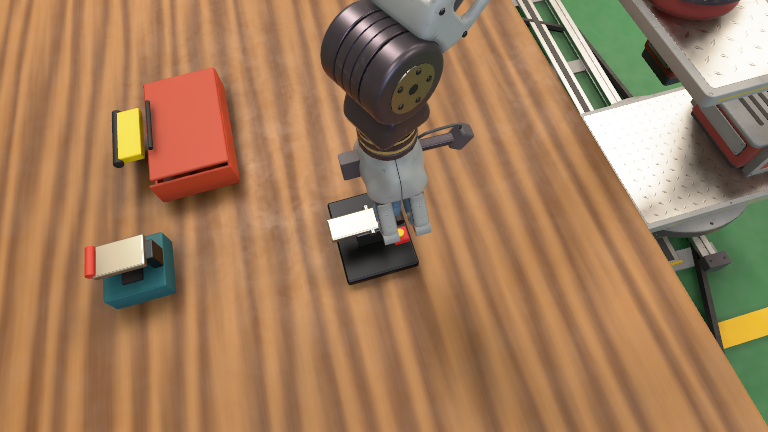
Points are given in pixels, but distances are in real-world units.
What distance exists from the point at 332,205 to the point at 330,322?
0.183m

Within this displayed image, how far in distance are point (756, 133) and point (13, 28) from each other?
5.755 ft

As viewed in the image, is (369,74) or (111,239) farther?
(111,239)

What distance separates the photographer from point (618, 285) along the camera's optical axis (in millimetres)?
700

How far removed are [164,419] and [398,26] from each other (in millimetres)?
587

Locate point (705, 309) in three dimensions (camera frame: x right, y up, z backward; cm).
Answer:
(94.1, -27.4, -143.0)

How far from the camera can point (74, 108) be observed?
2.996ft

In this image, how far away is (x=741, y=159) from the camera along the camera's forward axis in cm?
129.6

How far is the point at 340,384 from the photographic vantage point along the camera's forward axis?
65.9 centimetres

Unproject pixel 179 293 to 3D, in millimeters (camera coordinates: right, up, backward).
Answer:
(-307, -116, -732)

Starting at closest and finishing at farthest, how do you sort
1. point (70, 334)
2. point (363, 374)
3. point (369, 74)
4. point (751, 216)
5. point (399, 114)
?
1. point (369, 74)
2. point (399, 114)
3. point (363, 374)
4. point (70, 334)
5. point (751, 216)

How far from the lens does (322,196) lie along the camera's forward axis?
79.5cm

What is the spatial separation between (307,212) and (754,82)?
702mm

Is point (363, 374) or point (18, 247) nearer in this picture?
point (363, 374)

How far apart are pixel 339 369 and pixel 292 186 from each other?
307 millimetres

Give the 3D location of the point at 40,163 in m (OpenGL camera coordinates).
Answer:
(-0.604, 0.092, -0.859)

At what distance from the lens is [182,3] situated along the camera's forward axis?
1.031 meters

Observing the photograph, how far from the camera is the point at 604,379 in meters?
0.643

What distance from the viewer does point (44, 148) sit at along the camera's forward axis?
2.867ft

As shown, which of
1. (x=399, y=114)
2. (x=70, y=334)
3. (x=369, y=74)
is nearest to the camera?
(x=369, y=74)

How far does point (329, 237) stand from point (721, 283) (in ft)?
4.371

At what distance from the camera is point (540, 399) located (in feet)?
2.087

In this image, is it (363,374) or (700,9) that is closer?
(363,374)
